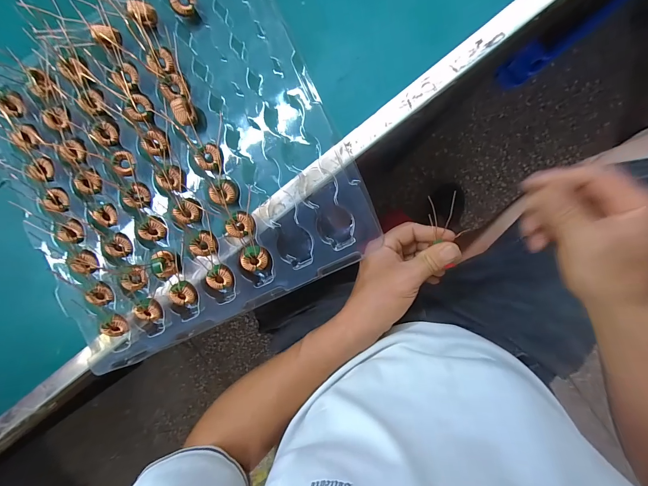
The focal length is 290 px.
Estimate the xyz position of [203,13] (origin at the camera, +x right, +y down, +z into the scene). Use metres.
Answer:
(-0.101, -0.193, 0.246)

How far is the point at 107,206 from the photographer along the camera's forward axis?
26.4 cm

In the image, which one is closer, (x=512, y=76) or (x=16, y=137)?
(x=16, y=137)

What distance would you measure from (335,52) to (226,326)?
99.7cm

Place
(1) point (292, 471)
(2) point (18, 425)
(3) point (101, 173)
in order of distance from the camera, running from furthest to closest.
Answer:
(2) point (18, 425) > (3) point (101, 173) > (1) point (292, 471)

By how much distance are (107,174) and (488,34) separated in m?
0.33

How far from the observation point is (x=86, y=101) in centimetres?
25.6

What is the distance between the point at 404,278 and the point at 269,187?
15.1cm

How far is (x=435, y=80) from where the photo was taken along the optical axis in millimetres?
232

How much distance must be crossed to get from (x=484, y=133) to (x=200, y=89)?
2.921 ft

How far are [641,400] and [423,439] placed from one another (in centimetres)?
22.0

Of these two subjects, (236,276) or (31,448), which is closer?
(236,276)

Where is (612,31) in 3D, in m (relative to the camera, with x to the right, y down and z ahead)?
(0.761, -0.558, 0.774)

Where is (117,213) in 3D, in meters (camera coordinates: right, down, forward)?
(-0.185, -0.027, 0.263)

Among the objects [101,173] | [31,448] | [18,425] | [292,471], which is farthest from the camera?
[31,448]

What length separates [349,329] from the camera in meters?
0.28

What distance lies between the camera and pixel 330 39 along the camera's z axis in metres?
0.25

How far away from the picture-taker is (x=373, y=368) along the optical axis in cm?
30.0

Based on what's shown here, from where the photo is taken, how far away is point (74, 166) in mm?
263

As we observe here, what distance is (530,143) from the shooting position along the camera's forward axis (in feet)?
2.89

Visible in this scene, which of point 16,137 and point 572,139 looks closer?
point 16,137

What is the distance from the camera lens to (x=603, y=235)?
22.7 centimetres

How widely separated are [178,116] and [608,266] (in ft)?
1.20
